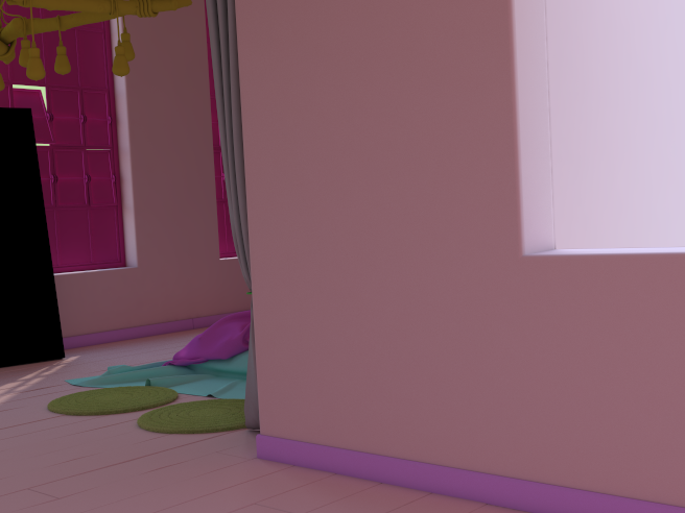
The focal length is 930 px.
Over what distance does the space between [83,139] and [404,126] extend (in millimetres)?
6085

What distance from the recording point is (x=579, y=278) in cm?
317

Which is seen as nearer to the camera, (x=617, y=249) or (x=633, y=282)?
(x=633, y=282)

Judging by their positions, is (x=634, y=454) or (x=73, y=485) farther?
(x=73, y=485)

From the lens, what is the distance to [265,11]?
4063 mm

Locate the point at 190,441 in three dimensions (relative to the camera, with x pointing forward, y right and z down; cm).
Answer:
(466, -77, 94)

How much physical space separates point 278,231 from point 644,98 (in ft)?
5.84

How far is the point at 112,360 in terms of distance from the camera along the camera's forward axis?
771cm

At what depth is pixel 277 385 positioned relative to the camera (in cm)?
417

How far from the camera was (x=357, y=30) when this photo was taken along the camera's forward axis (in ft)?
12.2

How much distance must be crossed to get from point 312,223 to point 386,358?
2.19ft

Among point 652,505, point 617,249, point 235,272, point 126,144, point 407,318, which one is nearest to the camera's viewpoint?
point 652,505

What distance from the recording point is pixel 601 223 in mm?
3943

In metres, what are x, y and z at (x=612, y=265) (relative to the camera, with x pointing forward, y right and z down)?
(3.08, 0.89, 0.03)

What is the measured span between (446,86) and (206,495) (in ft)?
6.15

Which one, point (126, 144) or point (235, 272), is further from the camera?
point (235, 272)

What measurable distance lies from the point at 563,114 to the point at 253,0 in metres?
1.45

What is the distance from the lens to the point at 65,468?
13.9ft

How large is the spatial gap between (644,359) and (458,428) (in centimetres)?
80

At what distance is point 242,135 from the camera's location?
421 cm

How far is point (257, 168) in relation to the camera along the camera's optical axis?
13.7 feet

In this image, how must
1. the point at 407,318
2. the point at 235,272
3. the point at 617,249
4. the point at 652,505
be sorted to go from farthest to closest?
1. the point at 235,272
2. the point at 407,318
3. the point at 617,249
4. the point at 652,505

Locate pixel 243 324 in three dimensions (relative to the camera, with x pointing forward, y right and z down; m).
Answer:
(6.60, -0.71, 0.49)
